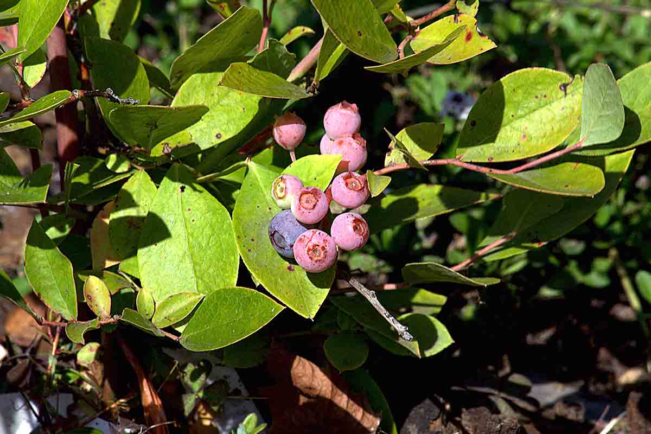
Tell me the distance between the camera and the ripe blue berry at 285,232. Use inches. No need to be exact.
10
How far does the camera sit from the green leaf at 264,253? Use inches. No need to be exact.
11
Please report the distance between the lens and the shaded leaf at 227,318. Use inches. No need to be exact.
11
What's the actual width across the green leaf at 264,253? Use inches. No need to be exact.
1
